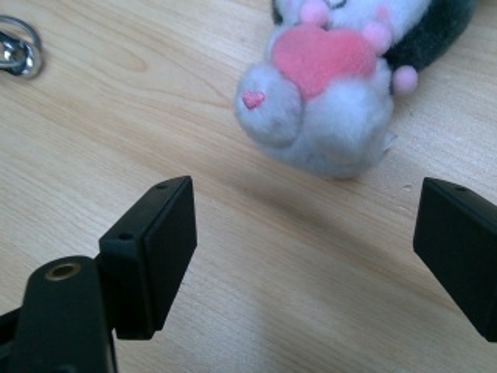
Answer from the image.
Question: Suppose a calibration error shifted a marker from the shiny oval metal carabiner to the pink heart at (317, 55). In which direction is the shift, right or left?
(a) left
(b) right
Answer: b

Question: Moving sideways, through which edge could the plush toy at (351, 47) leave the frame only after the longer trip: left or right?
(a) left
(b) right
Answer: a

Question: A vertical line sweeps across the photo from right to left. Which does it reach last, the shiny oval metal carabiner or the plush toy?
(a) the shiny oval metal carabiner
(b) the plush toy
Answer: a

